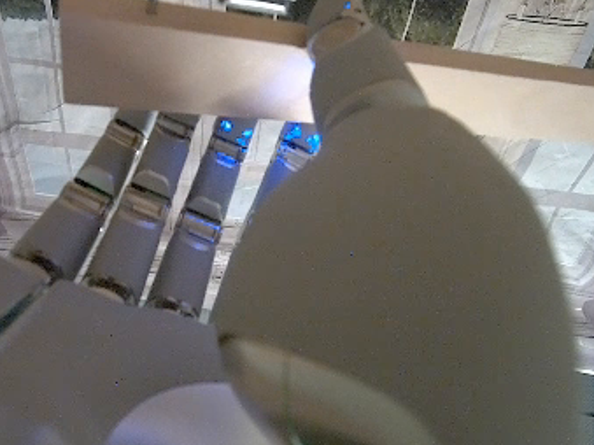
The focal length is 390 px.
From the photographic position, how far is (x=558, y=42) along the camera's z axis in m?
0.654

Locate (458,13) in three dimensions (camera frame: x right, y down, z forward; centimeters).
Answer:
(21.9, -27.6, 61.4)

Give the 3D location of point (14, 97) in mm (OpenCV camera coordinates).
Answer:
(-495, -206, 594)

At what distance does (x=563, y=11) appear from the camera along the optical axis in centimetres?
63.3

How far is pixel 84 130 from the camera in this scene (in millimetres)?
636

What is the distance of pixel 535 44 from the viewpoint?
2.135ft

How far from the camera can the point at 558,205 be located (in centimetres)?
80.7

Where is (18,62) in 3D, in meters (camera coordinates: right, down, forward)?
(-0.464, -0.250, 0.564)

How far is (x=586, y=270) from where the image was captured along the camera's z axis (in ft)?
2.938

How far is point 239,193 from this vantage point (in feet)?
2.411

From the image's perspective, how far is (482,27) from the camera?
0.629m

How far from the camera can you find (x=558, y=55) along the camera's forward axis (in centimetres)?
66.3
